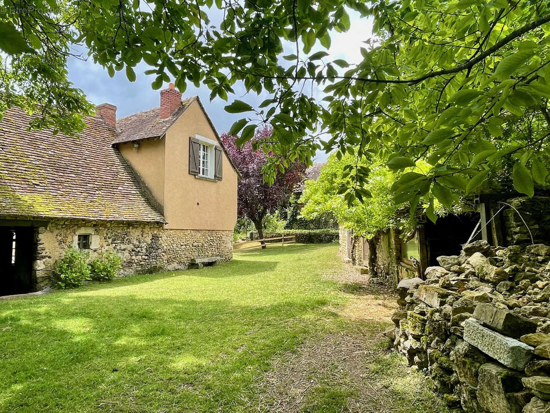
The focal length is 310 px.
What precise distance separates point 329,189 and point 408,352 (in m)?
4.32

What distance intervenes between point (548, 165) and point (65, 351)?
21.2ft

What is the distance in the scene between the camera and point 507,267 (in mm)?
3303

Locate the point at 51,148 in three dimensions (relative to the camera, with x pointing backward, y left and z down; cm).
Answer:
(-1061, 777, -203)

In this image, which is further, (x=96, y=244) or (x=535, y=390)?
(x=96, y=244)

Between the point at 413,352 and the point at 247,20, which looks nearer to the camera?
the point at 247,20

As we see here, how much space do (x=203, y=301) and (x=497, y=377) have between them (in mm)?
6070

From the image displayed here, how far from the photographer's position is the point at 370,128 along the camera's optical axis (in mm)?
2982

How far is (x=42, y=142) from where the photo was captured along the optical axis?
10506 mm

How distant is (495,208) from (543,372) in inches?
110

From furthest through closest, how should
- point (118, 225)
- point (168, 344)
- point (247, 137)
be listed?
point (118, 225) → point (168, 344) → point (247, 137)

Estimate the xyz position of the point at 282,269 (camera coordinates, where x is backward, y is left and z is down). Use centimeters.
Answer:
(-1203, -29, 247)

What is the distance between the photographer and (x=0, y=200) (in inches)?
307

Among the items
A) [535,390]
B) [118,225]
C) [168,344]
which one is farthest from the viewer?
[118,225]

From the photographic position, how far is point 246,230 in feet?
103

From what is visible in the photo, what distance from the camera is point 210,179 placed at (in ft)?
45.8

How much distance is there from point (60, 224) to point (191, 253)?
17.4 feet

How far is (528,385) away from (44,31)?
16.9 ft

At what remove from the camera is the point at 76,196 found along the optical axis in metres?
9.82

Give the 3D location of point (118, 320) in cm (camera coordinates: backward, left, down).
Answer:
(-565, 288, 210)

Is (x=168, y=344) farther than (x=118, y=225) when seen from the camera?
No

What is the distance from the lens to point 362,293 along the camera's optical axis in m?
7.75

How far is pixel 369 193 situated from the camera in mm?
2170
